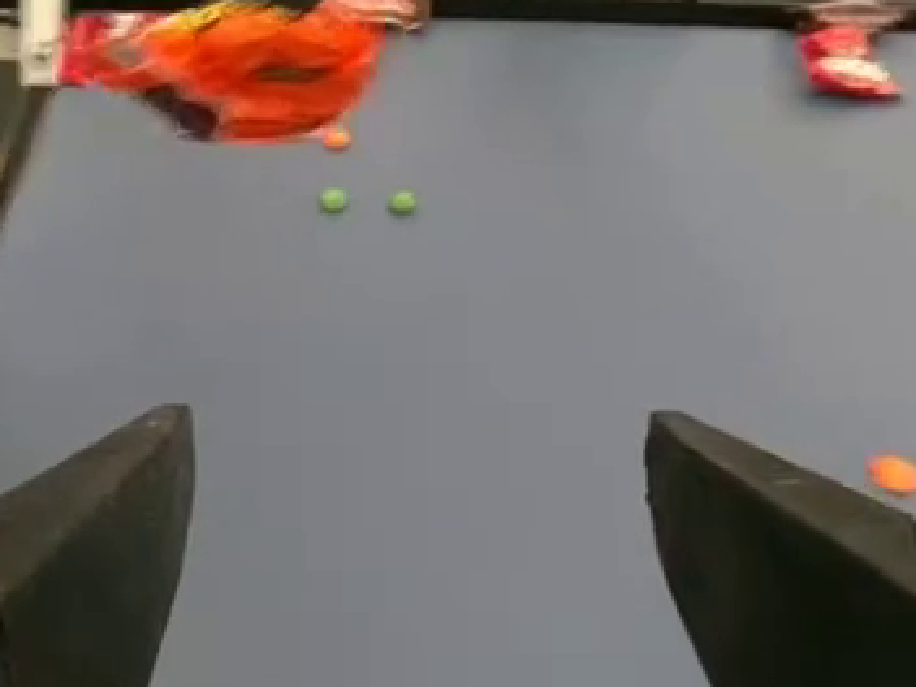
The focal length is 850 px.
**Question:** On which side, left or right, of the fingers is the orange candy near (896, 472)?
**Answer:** That's right.

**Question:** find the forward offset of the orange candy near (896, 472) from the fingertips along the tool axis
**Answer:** 18.9 cm from the fingertips.

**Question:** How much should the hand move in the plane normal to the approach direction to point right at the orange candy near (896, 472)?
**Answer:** It's 20.5 cm to the right and 12.7 cm down.

